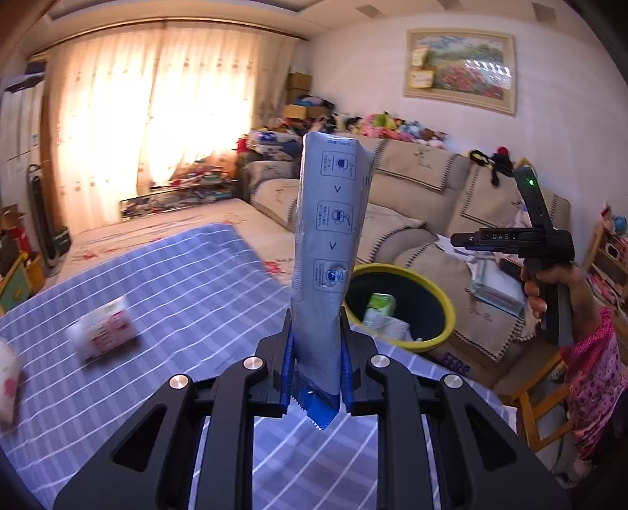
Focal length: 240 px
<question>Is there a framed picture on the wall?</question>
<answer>Yes, a framed picture hangs on the wall above the sofa.</answer>
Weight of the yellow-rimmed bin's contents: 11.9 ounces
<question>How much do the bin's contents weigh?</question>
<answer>The contents of the yellow-rimmed bin weigh 11.9 ounces.</answer>
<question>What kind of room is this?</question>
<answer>A cluttered living room</answer>
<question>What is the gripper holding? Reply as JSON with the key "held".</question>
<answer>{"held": "long grey-blue packet"}</answer>
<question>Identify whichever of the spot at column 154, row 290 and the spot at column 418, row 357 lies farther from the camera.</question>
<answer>the spot at column 154, row 290</answer>
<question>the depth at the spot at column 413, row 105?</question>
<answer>roughly 63.4 in</answer>
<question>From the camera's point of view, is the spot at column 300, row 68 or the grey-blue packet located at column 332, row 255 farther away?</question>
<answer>the spot at column 300, row 68</answer>
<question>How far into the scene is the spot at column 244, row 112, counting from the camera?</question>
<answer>roughly 92.7 in</answer>
